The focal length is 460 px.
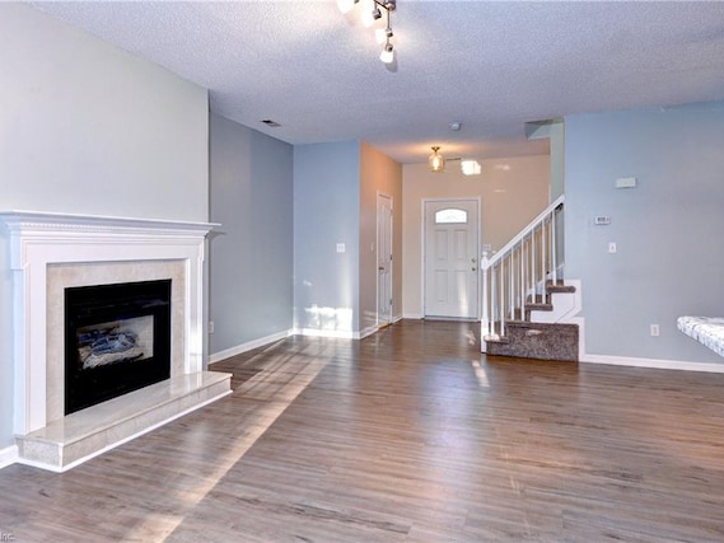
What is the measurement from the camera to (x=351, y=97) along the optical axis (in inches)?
164

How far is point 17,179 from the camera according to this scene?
8.44 ft

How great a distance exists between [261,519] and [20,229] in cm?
195

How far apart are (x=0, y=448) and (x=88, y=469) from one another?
502 millimetres

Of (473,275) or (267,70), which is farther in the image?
(473,275)

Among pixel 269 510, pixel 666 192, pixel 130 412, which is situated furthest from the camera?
pixel 666 192

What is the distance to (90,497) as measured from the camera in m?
2.16

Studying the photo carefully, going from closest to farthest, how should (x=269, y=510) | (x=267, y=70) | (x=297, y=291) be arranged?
(x=269, y=510) < (x=267, y=70) < (x=297, y=291)

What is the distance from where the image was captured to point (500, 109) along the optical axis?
4.52m

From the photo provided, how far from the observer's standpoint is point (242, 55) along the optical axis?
10.8ft

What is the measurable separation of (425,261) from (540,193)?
209 cm

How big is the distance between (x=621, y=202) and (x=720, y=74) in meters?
1.34

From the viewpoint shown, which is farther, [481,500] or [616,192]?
[616,192]

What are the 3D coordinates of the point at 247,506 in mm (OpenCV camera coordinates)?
(-506, 1045, 2078)

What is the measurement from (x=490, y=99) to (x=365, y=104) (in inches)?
45.3

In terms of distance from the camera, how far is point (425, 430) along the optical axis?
292cm

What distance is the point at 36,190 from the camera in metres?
2.67

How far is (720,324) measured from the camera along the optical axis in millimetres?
1226

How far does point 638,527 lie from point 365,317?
14.8 ft

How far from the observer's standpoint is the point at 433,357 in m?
4.91

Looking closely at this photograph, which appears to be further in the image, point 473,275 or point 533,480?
point 473,275

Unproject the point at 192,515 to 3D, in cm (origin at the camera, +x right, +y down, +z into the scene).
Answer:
(-72, 104, 201)

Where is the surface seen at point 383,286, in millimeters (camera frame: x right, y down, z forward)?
(331, 231, 6997)
